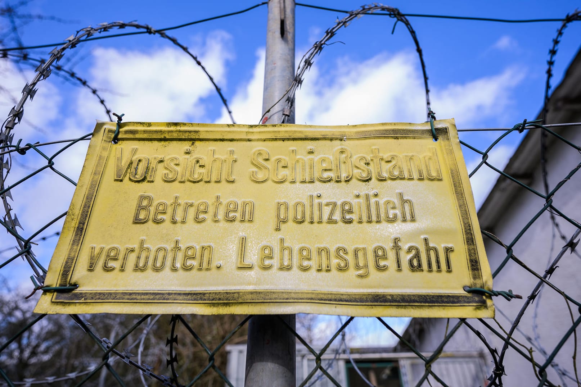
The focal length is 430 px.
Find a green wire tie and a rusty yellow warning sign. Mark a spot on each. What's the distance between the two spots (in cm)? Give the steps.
Green wire tie: at (492, 292), depth ≈ 37.7 cm
Rusty yellow warning sign: at (272, 224), depth ≈ 41.4 cm
Gap in the image plane ≈ 20.3 cm
Depth gap = 41.4 - 37.7 = 3.7 cm
Straight-line distance = √(gap in the image plane² + depth gap²) = √(20.3² + 3.7²) = 20.6 cm
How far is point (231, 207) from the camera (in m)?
0.424
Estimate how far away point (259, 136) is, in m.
0.464
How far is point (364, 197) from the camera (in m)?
0.428
